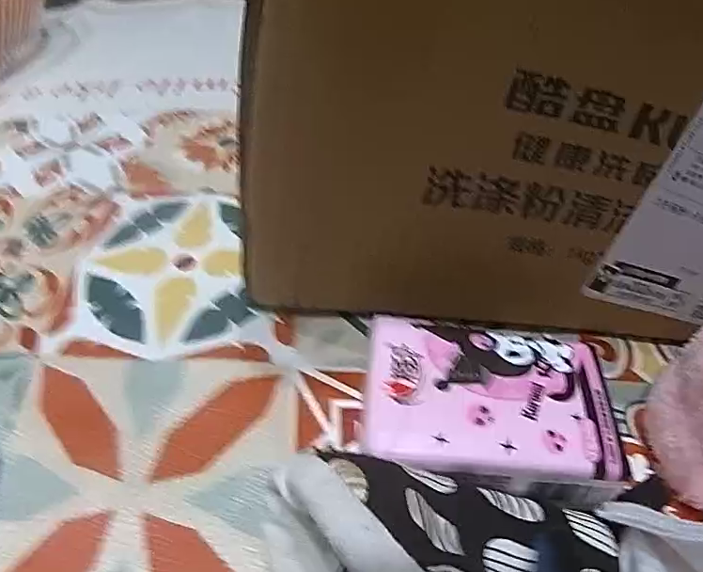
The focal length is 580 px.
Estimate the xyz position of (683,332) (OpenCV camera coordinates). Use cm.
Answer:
(13.3, 1.5, 20.6)

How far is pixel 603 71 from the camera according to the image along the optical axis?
137mm

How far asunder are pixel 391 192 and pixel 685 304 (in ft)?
0.403

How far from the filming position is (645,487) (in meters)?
0.158

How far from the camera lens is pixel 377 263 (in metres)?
0.185

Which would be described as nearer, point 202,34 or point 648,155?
point 648,155

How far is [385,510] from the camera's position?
114 mm

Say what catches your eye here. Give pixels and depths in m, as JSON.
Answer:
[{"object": "black patterned cloth", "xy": [467, 540], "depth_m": 0.113}, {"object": "cardboard box", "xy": [515, 135], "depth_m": 0.153}]

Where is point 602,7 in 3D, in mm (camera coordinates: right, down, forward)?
(58, -74, 125)

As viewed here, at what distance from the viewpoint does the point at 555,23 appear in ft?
0.426

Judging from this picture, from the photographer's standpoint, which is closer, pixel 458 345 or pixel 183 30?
pixel 458 345

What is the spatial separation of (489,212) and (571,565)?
0.350 feet

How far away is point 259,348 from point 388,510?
88mm

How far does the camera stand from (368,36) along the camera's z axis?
0.442 ft

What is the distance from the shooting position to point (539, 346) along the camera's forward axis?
165 mm

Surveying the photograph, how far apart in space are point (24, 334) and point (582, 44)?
0.198m

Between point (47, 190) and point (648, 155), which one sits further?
point (47, 190)

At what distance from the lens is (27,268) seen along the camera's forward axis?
0.695ft
